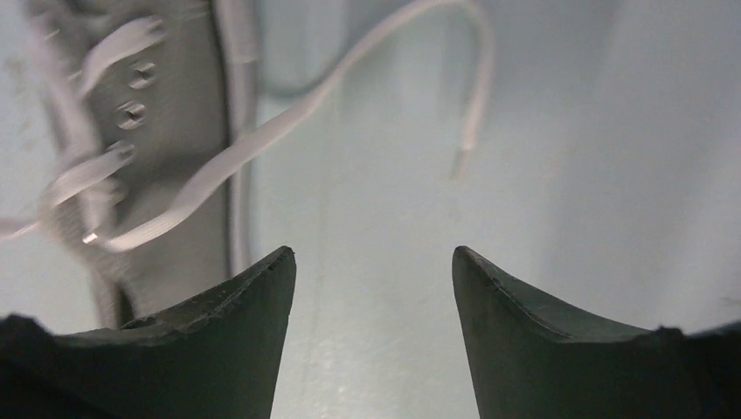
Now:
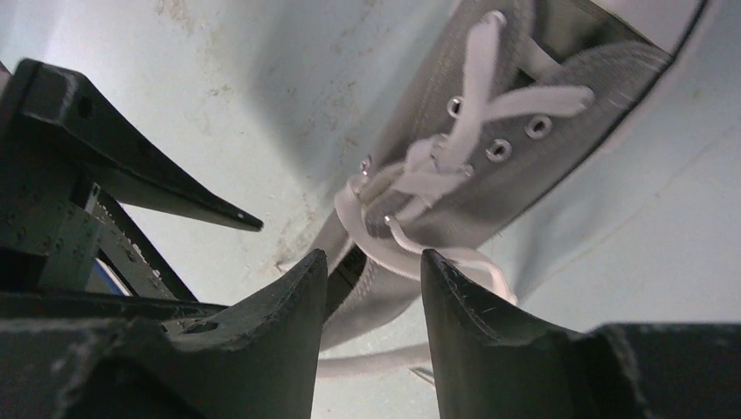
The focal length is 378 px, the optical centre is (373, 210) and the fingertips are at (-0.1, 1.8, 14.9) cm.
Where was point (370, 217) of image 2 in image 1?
[68, 242]
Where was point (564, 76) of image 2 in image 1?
[113, 22]
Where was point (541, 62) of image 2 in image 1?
[96, 23]
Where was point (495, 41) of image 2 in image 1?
[43, 38]
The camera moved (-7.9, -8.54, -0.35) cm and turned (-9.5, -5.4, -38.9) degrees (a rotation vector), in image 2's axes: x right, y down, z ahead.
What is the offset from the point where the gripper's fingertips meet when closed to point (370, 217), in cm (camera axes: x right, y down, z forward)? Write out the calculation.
Match in image 1: (68, 242)
Lens distortion: small
Without the rotation = (68, 242) rotated by (9.5, 5.4, 38.9) degrees = (175, 1)
Disparity in y = 1 - 217 = -216 px
Pixels from centre = 1 - 210 = -209 px
Depth = (focal length × move down - pixels from centre × move ahead) / disparity = (378 × (-8.54) - (-209) × (-0.35)) / (-216) = (-3228.12 - 73.15) / (-216) = -3301.27 / (-216) = 15.3 cm
Right of the camera = (x - centre x) × depth / focal length = (370 - 373) × 15.3 / 378 = -0.1 cm
Down from the camera = (y - centre y) × depth / focal length = (217 - 210) × 15.3 / 378 = 0.3 cm
From the fingertips = (right, down, depth) - fingertips = (-0.1, 0.3, 15.3) - (-0.1, 1.8, 14.9) = (0.0, -1.5, 0.4) cm
Between the fingers? maybe
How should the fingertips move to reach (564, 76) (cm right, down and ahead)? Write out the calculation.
Match in image 1: (113, 22)
Lens distortion: small
Without the rotation = (113, 22) rotated by (9.5, 5.4, 38.9) degrees = (338, -178)
Disparity in y = -178 - 76 = -254 px
Pixels from centre = -178 - 210 = -388 px
Depth = (focal length × move down - pixels from centre × move ahead) / disparity = (378 × (-8.54) - (-388) × (-0.35)) / (-254) = (-3228.12 - 135.8) / (-254) = -3363.92 / (-254) = 13.2 cm
Right of the camera = (x - centre x) × depth / focal length = (564 - 373) × 13.2 / 378 = 6.7 cm
Down from the camera = (y - centre y) × depth / focal length = (76 - 210) × 13.2 / 378 = -4.7 cm
From the fingertips = (right, down, depth) - fingertips = (6.7, -4.7, 13.2) - (-0.1, 1.8, 14.9) = (6.8, -6.5, -1.7) cm
Between the fingers? no
